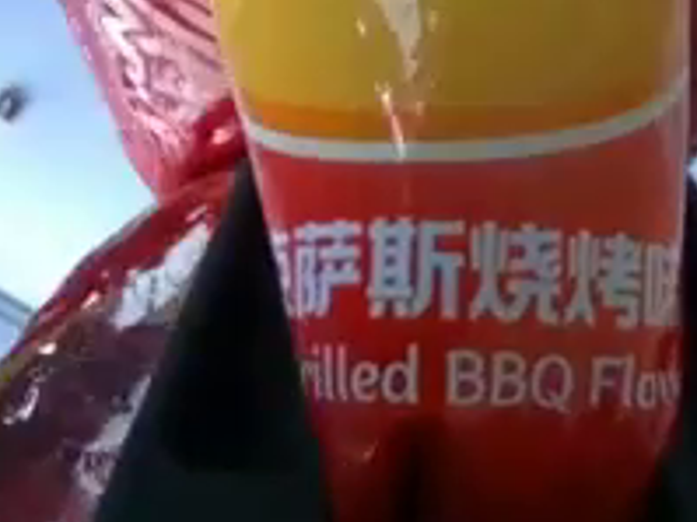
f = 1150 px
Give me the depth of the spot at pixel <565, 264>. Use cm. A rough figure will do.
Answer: ~7 cm
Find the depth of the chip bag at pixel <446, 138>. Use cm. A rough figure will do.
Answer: ~7 cm
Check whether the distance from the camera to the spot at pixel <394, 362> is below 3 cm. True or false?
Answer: False
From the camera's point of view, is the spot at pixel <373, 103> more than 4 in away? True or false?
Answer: False
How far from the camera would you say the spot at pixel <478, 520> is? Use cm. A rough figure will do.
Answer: ~7 cm
